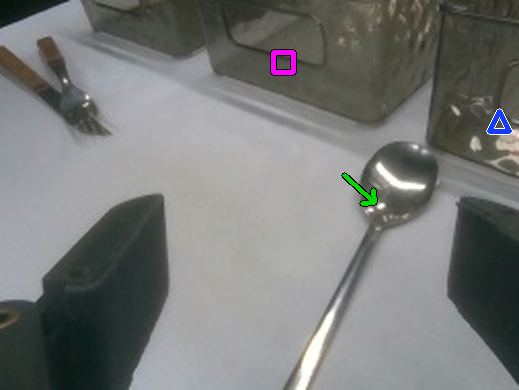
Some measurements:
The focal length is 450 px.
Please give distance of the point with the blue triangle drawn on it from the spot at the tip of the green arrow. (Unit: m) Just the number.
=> 0.068
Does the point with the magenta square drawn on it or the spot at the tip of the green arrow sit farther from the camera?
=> point with the magenta square drawn on it
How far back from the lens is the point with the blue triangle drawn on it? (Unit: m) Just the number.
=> 0.205
